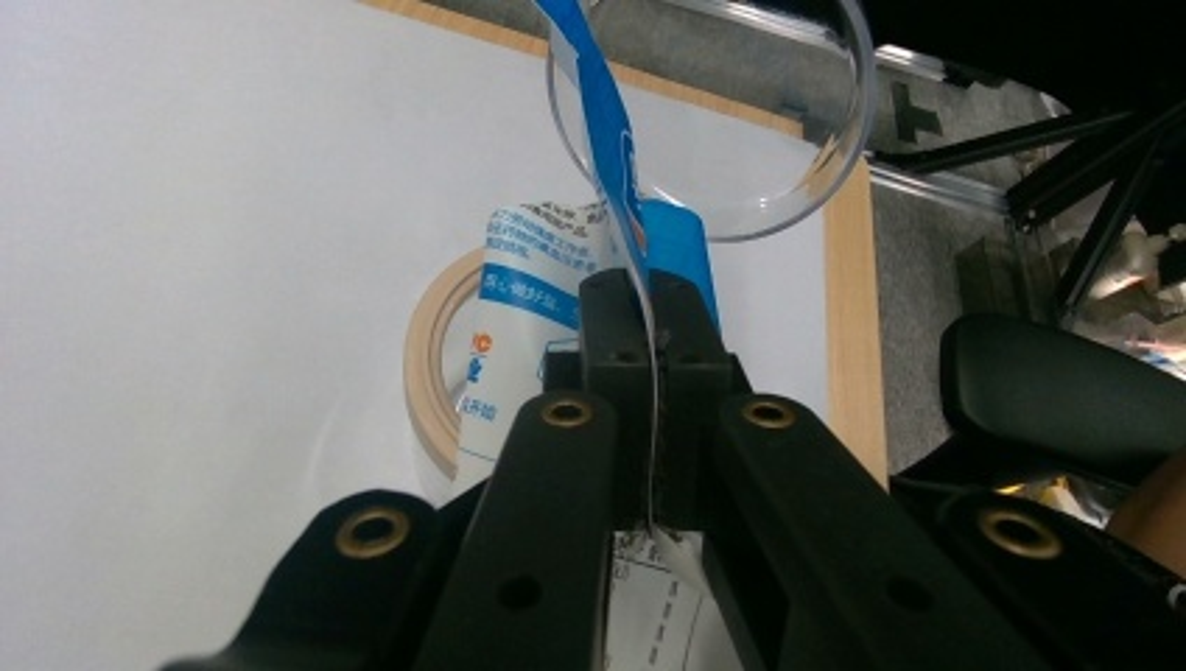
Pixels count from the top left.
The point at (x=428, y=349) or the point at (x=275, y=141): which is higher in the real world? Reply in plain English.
The point at (x=428, y=349) is higher.
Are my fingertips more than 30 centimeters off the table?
nope
